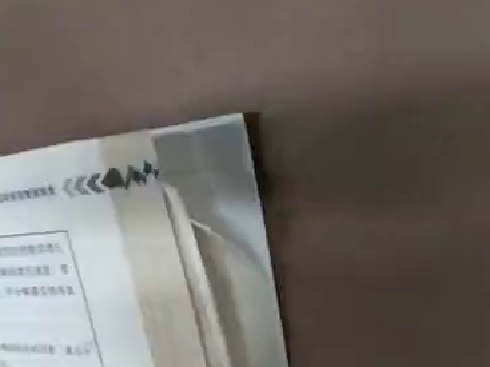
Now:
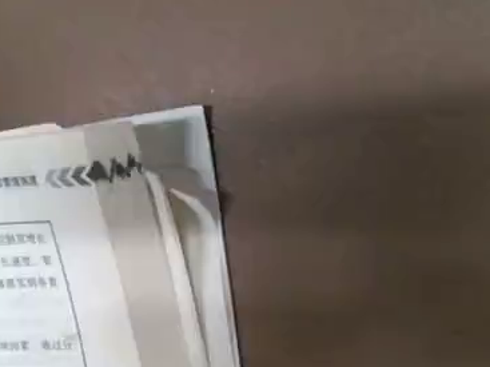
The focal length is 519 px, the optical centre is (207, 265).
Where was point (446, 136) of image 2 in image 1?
[459, 132]
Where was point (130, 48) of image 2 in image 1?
[174, 64]
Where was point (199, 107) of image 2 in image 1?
[237, 115]
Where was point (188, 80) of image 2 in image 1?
[228, 90]
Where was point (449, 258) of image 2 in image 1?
[466, 237]
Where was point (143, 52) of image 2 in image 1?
[187, 67]
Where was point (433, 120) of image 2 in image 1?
[447, 118]
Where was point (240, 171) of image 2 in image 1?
[277, 169]
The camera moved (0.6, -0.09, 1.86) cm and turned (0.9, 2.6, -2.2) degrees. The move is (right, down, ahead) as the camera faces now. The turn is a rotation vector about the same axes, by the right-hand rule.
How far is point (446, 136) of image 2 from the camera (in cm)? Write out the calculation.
In image 1: (459, 132)
Lens distortion: small
Without the rotation = (459, 132) rotated by (-0.9, -2.6, 2.2) degrees = (434, 152)
Disparity in y = 152 − 136 = 16 px
Pixels from centre = 152 − 265 = -113 px
Depth = (focal length × move down − pixels from centre × move ahead) / disparity = (519 × (-0.09) − (-113) × 1.86) / 16 = (-46.71 − (-210.18)) / 16 = 163.47 / 16 = 10.2 cm
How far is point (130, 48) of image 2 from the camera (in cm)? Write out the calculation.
In image 1: (174, 64)
Lens distortion: small
Without the rotation = (174, 64) rotated by (-0.9, -2.6, 2.2) degrees = (158, 71)
Disparity in x = 158 − 130 = 28 px
Pixels from centre = 158 − 207 = -49 px
Depth = (focal length × move right − pixels from centre × move ahead) / disparity = (519 × 0.6 − (-49) × 1.86) / 28 = (311.4 − (-91.14)) / 28 = 402.54 / 28 = 14.4 cm
